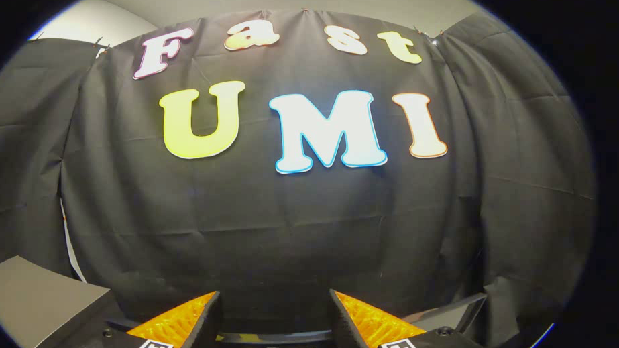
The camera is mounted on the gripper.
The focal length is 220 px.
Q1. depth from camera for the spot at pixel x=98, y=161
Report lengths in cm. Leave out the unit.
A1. 52.4

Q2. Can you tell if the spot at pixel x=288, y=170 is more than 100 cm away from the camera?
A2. No

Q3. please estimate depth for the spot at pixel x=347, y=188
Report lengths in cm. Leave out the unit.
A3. 65.6

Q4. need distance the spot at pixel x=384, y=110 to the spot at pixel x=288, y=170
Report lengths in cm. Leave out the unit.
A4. 41.2

